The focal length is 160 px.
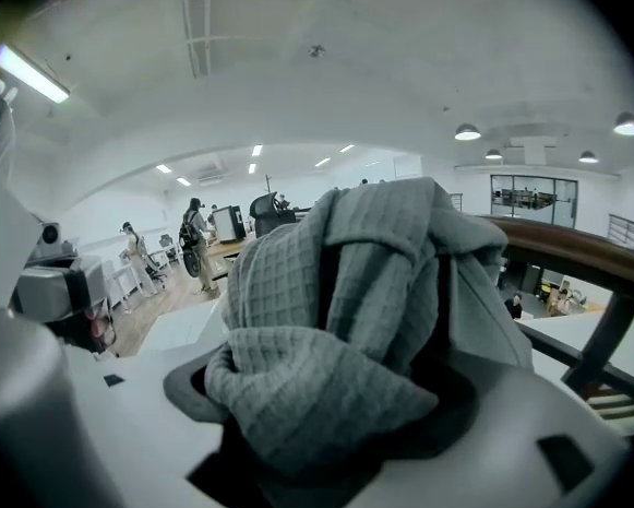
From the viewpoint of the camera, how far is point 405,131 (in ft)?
10.15

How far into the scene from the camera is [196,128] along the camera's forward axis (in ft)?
5.51

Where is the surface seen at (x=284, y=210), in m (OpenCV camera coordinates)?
(-0.203, -0.271, 0.988)

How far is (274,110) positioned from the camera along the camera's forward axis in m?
2.04

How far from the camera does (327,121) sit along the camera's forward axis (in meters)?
2.44

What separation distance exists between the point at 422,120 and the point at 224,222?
4.97 metres

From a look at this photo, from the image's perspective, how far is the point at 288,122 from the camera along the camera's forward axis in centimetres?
221.5

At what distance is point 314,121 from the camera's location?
235.8 centimetres

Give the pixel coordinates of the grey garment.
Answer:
[349,321]

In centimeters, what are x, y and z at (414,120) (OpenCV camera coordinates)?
(233.7, -322.8, 297.0)

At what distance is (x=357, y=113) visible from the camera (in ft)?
8.28

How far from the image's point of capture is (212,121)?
174.1 centimetres
